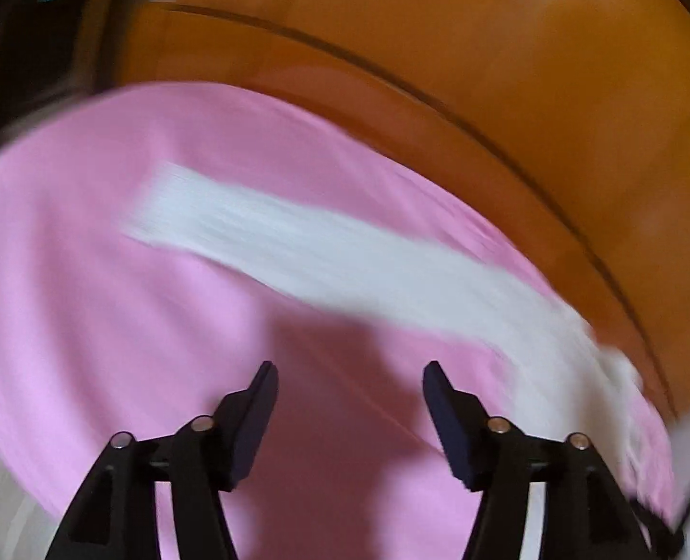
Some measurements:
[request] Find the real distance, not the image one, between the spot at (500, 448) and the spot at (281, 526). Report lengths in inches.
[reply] approx. 5 in
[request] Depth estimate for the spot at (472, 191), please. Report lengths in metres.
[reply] approx. 0.51 m
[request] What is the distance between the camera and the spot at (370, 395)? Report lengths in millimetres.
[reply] approx. 194 mm
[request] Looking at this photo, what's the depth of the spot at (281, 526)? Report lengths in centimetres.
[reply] approx. 11 cm
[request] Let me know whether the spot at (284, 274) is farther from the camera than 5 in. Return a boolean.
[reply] true
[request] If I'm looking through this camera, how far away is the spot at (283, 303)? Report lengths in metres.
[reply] approx. 0.21 m
